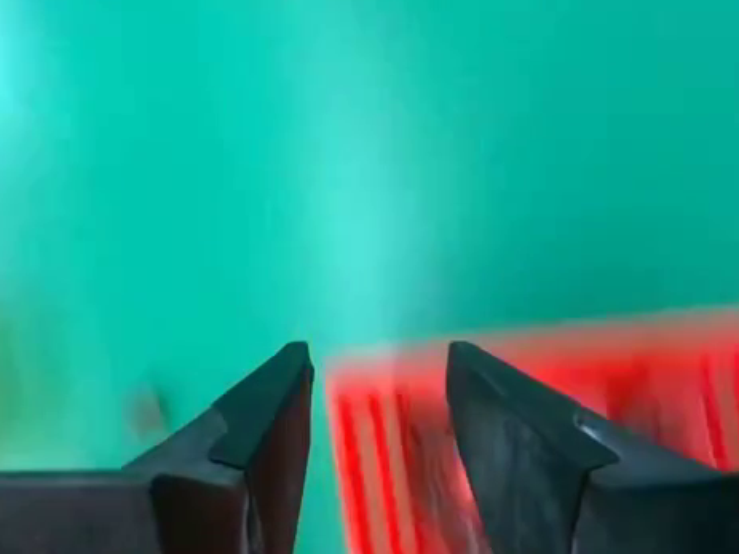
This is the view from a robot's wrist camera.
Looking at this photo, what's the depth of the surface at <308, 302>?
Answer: 23.2 cm.
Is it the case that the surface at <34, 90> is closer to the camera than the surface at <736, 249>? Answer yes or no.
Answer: No.
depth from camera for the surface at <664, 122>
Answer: 21.0 cm.
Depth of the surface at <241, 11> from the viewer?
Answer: 24.1 cm.
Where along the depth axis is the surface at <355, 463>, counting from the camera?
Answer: 22.7 cm.
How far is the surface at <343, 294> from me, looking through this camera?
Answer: 23.0 cm.
